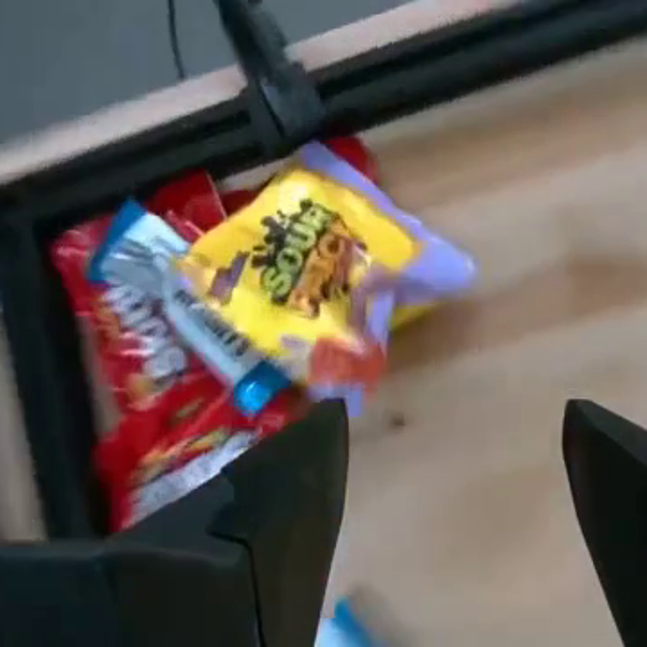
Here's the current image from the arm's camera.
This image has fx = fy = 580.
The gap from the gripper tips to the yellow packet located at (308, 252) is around 10.9 centimeters.
